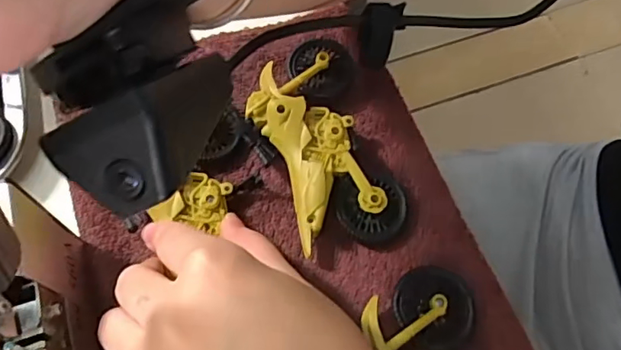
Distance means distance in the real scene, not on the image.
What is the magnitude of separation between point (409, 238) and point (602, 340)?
17.9cm

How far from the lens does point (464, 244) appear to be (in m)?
0.27

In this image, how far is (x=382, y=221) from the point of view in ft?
0.88

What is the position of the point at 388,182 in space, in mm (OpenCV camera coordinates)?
(41, 4, 277)

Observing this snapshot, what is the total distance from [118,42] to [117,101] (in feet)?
0.06

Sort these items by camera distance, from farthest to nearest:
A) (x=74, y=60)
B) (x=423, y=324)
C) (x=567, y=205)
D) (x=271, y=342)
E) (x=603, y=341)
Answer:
(x=567, y=205) > (x=603, y=341) > (x=423, y=324) > (x=271, y=342) > (x=74, y=60)

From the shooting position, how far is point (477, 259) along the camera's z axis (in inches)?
10.46

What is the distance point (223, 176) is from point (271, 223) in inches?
1.47

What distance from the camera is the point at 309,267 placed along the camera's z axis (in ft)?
0.88

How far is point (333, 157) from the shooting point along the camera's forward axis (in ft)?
0.90

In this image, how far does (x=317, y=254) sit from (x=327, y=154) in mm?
51

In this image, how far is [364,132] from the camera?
0.30 meters

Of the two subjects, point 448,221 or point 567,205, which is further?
point 567,205

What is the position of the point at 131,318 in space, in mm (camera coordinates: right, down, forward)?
(-66, 53, 196)

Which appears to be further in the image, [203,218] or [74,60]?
[203,218]

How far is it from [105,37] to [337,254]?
0.547 ft

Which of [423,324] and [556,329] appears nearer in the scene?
[423,324]

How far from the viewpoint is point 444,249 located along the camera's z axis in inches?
10.52

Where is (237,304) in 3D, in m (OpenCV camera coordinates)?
(-0.024, 0.043, 0.178)

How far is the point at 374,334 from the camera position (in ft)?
0.77

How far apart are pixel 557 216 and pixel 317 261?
0.23m

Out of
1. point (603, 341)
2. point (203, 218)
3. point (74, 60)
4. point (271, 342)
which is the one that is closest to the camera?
point (74, 60)

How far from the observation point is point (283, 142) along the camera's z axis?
277 mm
